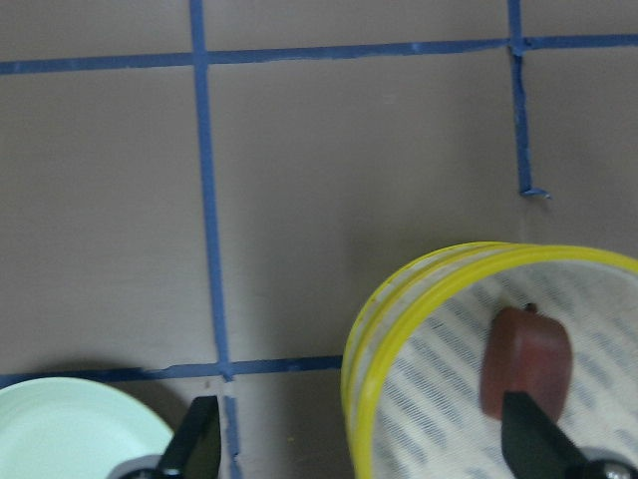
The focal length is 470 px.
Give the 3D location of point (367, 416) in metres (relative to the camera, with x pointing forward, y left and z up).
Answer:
(0.250, -0.022, -0.095)

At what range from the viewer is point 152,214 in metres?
0.359

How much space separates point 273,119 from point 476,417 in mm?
252

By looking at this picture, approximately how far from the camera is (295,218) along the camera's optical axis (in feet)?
1.179

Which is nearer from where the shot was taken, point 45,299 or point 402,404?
point 402,404

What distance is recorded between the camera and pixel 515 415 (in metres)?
0.135

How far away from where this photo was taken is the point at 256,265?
1.185 feet

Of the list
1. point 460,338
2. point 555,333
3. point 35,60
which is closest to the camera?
point 555,333

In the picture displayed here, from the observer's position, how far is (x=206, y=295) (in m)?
0.362

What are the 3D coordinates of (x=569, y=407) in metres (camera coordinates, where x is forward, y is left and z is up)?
(0.275, -0.143, -0.099)

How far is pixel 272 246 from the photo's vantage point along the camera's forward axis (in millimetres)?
360

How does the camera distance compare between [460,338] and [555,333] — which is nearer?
[555,333]

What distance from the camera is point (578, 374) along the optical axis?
0.278m

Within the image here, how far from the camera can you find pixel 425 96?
13.90 inches

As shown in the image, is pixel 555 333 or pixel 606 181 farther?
pixel 606 181

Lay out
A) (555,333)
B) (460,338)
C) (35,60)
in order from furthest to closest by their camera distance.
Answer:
(35,60) > (460,338) > (555,333)

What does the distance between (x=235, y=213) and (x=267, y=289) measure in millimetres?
64

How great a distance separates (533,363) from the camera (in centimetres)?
26.8

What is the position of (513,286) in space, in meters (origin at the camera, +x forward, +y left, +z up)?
(0.284, -0.114, -0.029)

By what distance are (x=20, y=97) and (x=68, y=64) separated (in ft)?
0.146

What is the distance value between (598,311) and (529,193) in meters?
0.113

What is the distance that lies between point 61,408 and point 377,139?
0.318m

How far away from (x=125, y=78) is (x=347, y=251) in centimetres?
21.5
